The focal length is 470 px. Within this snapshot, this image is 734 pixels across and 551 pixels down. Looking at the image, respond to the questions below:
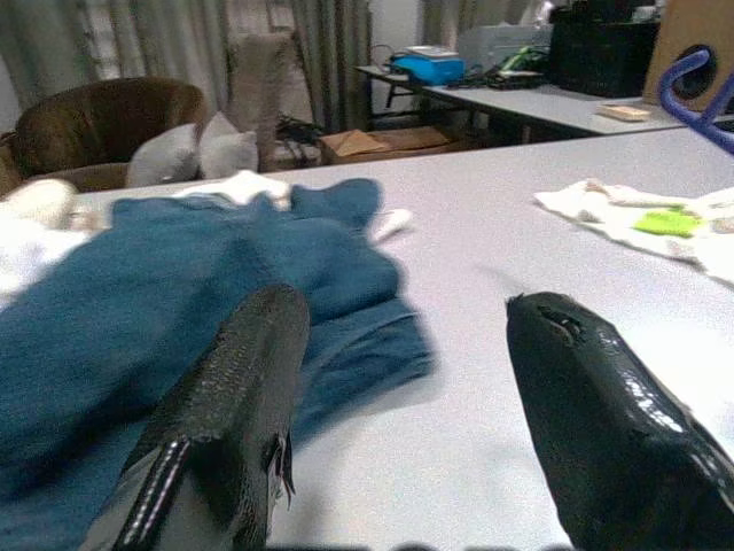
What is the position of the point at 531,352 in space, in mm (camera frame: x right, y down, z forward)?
(31, 14, 87)

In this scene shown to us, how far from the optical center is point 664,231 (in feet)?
1.44

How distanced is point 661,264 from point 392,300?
247 millimetres

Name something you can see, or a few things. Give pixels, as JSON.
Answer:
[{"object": "brown armchair", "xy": [80, 121]}]

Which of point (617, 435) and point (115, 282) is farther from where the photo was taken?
point (115, 282)

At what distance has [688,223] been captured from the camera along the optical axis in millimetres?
441

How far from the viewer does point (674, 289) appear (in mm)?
363

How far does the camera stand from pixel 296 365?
9.3 centimetres

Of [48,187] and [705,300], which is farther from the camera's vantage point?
[48,187]

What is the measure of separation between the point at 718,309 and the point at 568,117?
74.5 cm

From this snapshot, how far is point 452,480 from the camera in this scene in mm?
222

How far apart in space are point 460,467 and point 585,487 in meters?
0.17

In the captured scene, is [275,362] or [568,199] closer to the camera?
[275,362]

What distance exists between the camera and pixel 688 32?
39.03 inches

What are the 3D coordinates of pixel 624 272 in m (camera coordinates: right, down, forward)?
(0.218, -0.005, 0.390)

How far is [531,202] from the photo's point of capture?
539 mm

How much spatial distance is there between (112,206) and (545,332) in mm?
467

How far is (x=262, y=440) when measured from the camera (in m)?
0.07
